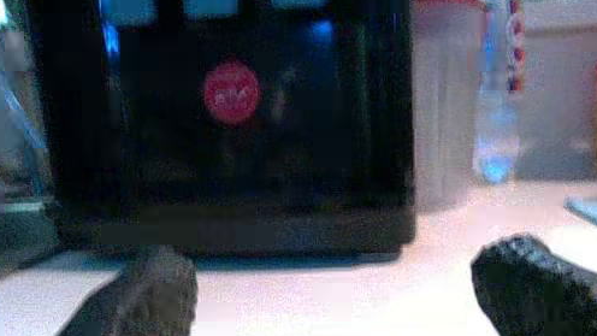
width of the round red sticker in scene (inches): 1.8
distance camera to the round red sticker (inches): 15.1
